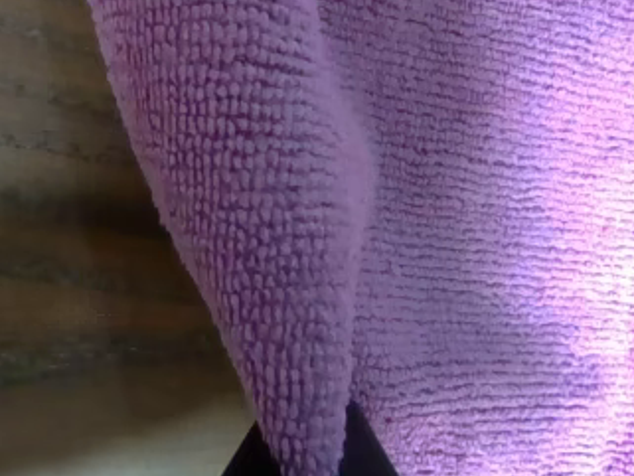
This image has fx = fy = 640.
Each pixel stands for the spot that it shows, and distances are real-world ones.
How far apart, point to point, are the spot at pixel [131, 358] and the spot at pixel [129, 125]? 3.8 centimeters
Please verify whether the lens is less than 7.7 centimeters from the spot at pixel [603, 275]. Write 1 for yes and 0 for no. 0
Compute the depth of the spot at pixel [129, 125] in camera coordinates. 8.7 centimeters
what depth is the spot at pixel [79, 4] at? 9.0 centimeters
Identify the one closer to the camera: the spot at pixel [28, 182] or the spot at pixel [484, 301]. the spot at pixel [28, 182]
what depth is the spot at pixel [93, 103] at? 9.3 centimeters
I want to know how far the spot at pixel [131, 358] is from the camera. 10.2 centimeters
